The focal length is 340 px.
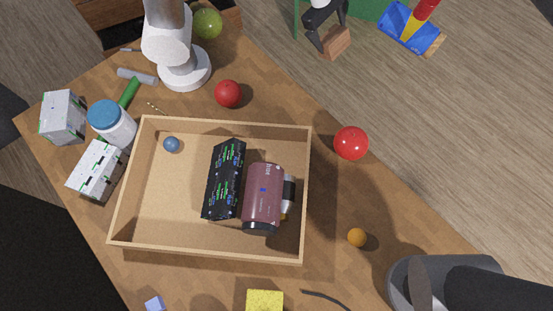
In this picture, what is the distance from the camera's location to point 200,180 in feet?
2.647

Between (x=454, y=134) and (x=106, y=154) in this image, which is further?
(x=454, y=134)

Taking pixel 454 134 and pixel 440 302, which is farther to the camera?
pixel 454 134

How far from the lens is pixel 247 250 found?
0.740m

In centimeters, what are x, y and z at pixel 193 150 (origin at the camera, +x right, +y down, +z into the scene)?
(-20.5, -1.1, 83.7)

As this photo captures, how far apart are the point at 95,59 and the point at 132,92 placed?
55.00 inches

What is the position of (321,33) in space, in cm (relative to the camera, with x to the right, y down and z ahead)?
(26.9, -73.6, 203.3)

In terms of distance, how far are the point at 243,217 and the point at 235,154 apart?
148 mm

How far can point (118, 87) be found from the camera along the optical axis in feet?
3.030

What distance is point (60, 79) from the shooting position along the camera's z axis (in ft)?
6.508

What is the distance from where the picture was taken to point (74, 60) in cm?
203.2

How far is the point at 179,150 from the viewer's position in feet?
2.752

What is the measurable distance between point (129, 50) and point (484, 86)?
1.790m

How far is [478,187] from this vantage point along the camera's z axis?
1631 mm

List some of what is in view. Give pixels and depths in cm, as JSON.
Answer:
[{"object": "block", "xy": [334, 42], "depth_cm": 81.7}, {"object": "ball", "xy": [171, 144], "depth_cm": 80.6}, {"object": "box", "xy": [63, 118], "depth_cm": 79.9}, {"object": "jar", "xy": [113, 124], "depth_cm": 71.4}]

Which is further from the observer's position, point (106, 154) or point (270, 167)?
point (106, 154)

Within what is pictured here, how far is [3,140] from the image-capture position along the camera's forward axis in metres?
1.789

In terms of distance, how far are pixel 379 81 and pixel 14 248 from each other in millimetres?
1738
